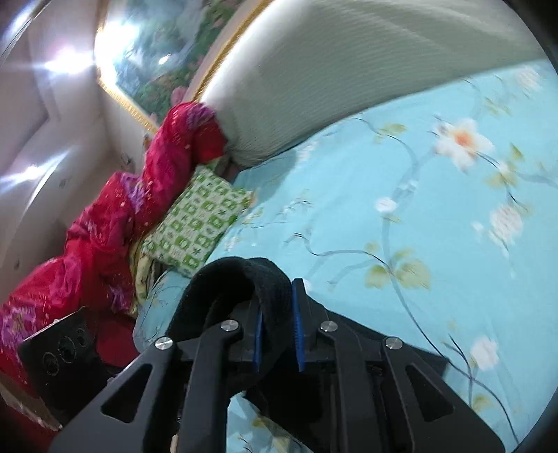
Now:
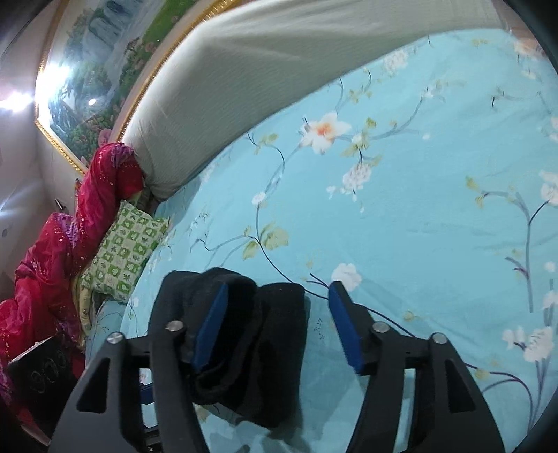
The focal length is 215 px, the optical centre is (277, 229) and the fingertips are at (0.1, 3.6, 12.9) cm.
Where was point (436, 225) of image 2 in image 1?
out of view
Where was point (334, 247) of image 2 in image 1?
[482, 314]
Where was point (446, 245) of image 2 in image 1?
out of view
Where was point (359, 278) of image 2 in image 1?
[496, 360]
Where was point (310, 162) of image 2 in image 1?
[450, 179]
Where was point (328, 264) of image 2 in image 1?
[471, 332]
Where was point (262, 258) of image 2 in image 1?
[393, 295]
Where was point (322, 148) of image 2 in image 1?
[464, 165]
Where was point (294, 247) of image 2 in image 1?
[437, 296]
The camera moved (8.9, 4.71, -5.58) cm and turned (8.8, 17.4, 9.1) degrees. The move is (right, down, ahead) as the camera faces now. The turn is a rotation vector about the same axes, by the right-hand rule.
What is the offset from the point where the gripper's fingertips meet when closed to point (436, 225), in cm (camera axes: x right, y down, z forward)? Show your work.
Match in image 1: out of view, so can't triangulate
Estimated depth ≈ 13.3 cm
Right of the camera ≈ 12.3 cm
Down from the camera ≈ -0.3 cm
Offset = (right, down, depth) - fingertips = (12.3, -0.3, 13.3) - (0.1, 3.6, 12.9) = (12.2, -3.9, 0.4) cm
If I closed now, would that point be between the fingertips? no
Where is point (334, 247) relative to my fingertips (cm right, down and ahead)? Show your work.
Match in image 1: (482, 314)
Lens distortion: too large to triangulate
Estimated depth ≈ 20.4 cm
Right of the camera ≈ 5.6 cm
Down from the camera ≈ 1.7 cm
Offset = (right, down, depth) - fingertips = (5.6, 1.7, 20.4) - (0.1, 3.6, 12.9) = (5.5, -1.9, 7.5) cm
If I closed now, would that point be between the fingertips? no
